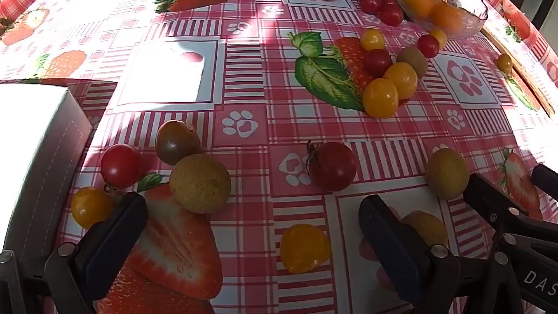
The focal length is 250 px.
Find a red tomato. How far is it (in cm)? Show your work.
Position in the image: (331, 165)
Opposite edges: (331, 192), (332, 141)
Apparent span = √((332 - 331)² + (192 - 141)²) = 51 px
Physical span ≈ 2.3 cm
Distance = focal length · physical span / apparent span = 250 · 2.3 / 51 = 11.3 cm
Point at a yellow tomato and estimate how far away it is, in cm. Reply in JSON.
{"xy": [305, 248], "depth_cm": 8.8}
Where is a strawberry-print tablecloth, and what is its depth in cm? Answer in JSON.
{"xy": [249, 71], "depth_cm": 16.5}
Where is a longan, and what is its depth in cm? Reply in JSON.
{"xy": [200, 183], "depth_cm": 9.9}
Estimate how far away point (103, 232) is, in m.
0.072
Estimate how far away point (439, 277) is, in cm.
4.9
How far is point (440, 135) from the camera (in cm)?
13.5
